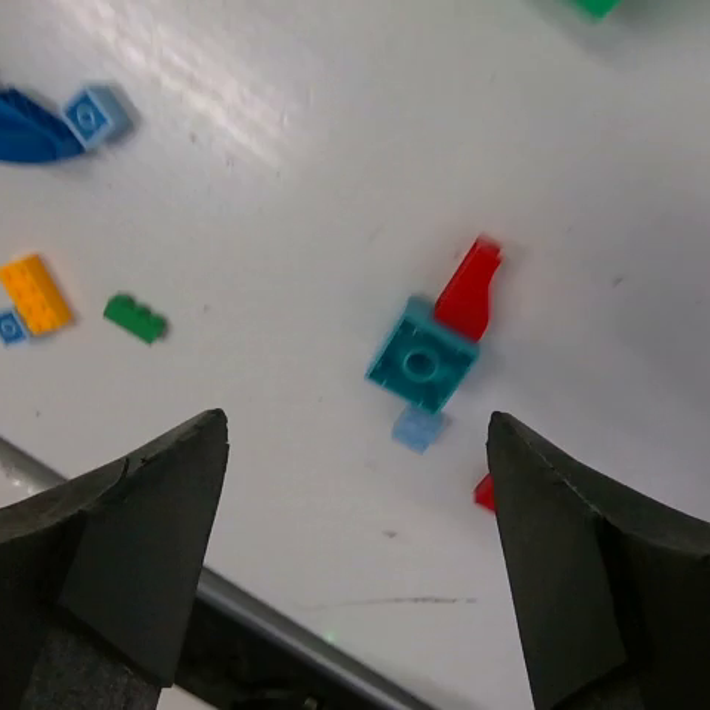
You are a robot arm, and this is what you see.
Q: Of the red slope near (469, 284) and the green plate near (135, 317), which would the gripper's fingertips have to travel farther to reach?
[A] the green plate
[B] the red slope
A: [A] the green plate
Q: In this wrist-camera shot, is the orange plate near (34, 290) to the right or the left of the teal brick near (422, 355)?
[A] left
[B] right
A: [A] left
Q: Does a forward translation of 6 cm carry the gripper's fingertips past the point level with the orange plate near (34, 290)?
[A] Yes
[B] No
A: [B] No
